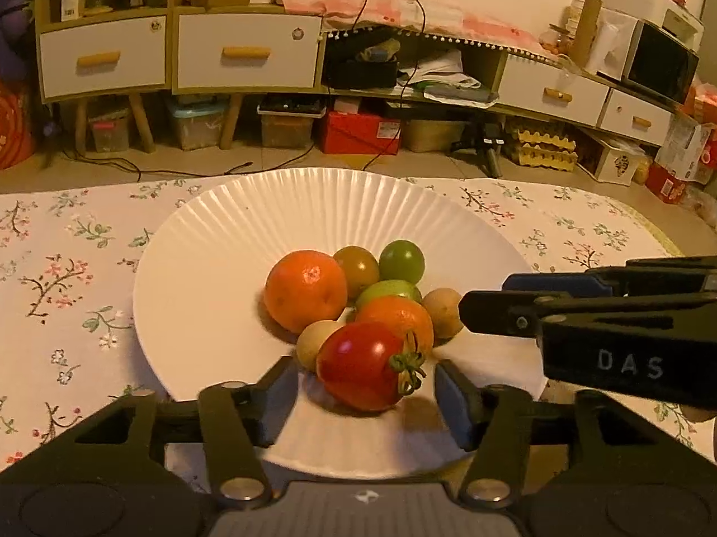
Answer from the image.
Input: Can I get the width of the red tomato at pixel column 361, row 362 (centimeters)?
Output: 3.6
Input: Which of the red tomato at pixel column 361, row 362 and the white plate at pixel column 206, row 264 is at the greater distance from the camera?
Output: white plate
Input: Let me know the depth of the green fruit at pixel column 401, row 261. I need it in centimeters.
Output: 22.9
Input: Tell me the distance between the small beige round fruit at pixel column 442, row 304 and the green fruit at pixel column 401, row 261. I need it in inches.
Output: 1.6
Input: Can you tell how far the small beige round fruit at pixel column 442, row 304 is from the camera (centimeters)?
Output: 20.0
